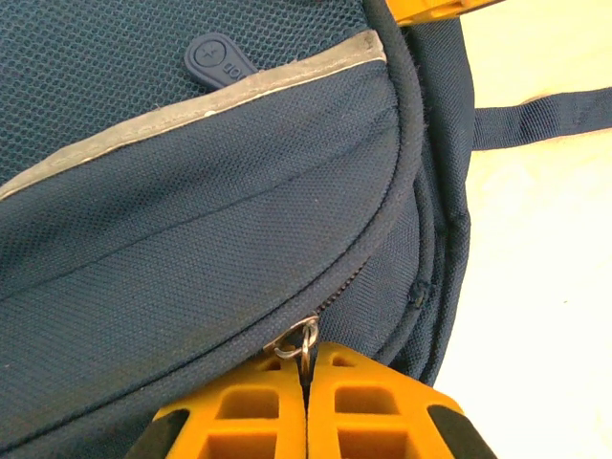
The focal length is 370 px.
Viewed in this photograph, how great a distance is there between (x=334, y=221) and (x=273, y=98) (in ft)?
0.113

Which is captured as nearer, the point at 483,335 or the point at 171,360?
the point at 171,360

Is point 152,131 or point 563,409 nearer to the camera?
point 152,131

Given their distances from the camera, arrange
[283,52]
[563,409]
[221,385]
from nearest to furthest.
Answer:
1. [221,385]
2. [283,52]
3. [563,409]

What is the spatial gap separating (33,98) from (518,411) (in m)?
0.211

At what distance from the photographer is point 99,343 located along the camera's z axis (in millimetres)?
80

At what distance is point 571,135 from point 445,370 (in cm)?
14.0

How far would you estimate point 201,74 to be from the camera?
9.6cm

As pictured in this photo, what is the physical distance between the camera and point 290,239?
0.283 feet

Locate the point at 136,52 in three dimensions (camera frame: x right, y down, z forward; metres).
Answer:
(-0.045, -0.047, 0.099)

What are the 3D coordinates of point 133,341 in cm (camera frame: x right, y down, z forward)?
(-3.6, 2.5, 7.9)

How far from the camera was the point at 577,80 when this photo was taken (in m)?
0.206

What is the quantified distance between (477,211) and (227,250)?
5.57 inches

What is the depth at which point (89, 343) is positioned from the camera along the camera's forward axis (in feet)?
0.262

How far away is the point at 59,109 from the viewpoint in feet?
0.311

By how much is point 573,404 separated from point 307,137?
6.80 inches

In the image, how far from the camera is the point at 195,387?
0.250 feet

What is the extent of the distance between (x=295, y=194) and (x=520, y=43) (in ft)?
0.646

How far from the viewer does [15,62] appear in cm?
9.2

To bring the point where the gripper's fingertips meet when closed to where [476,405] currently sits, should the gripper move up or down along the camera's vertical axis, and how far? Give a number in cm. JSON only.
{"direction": "down", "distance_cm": 4.4}

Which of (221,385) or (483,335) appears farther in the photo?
(483,335)

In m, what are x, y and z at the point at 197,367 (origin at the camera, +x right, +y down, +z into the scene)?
(-0.022, 0.029, 0.076)

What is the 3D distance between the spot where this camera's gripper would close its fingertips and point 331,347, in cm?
1.0

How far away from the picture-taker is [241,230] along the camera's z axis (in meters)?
0.090

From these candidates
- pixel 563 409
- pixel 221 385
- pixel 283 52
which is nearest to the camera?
pixel 221 385

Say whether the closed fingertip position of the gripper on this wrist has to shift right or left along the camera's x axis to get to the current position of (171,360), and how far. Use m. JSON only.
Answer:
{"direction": "left", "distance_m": 0.028}

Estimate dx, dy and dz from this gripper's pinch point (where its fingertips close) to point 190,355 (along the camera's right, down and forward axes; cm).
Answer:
(-2.4, -0.8, -1.7)
